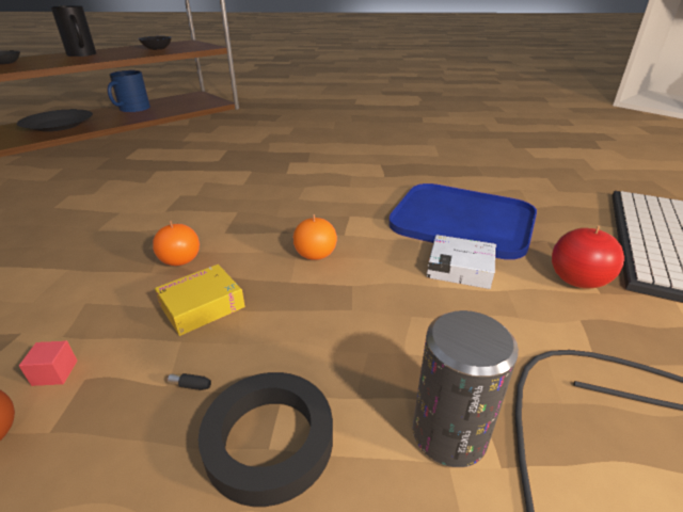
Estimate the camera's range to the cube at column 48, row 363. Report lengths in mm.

412 mm.

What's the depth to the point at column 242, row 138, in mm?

1053 mm.

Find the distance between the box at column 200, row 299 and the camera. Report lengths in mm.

494 mm.

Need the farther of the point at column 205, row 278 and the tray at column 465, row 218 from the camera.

The tray at column 465, row 218.

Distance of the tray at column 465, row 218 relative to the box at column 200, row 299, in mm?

442 mm.

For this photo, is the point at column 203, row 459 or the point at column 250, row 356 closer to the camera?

The point at column 203, row 459.

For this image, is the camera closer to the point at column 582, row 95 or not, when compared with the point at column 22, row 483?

Nope.

